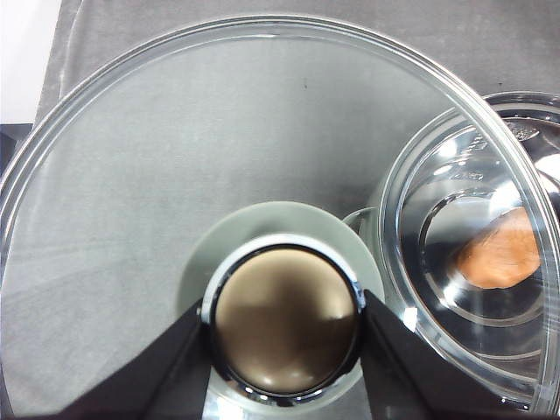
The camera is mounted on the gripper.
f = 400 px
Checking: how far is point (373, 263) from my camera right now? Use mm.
around 137 millimeters

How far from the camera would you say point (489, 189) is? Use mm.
around 415 millimeters

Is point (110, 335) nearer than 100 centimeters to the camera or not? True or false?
true

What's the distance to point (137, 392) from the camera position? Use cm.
around 7.5 centimeters

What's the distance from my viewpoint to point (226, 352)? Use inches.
around 4.1 inches

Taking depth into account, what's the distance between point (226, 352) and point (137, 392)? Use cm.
around 3.1 centimeters

